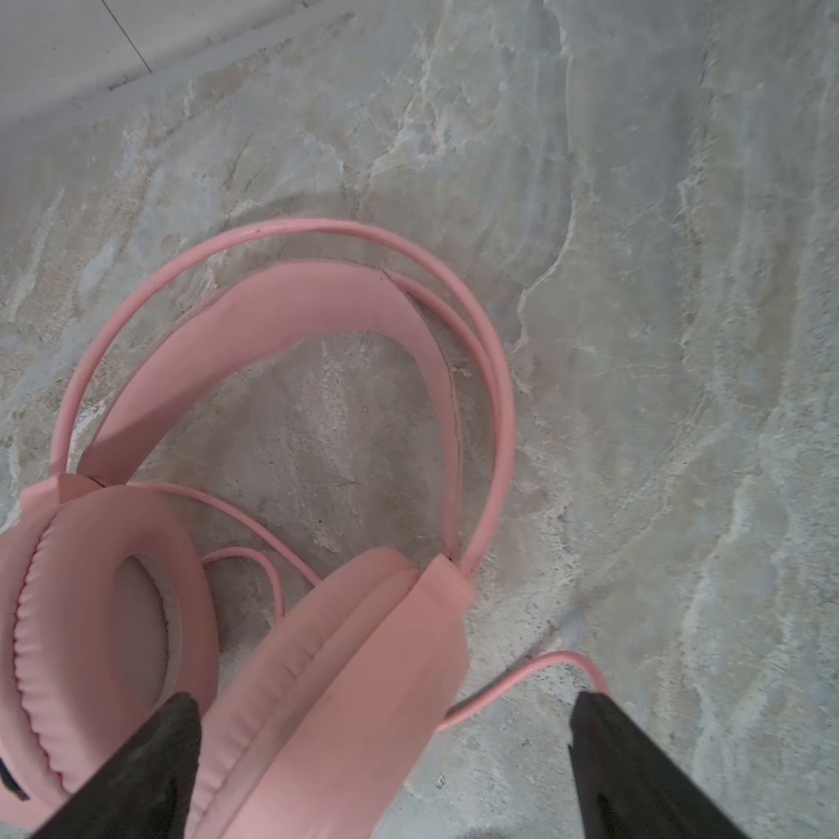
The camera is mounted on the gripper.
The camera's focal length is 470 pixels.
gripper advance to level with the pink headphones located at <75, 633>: 36 millimeters
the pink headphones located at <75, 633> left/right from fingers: 85 millimeters left
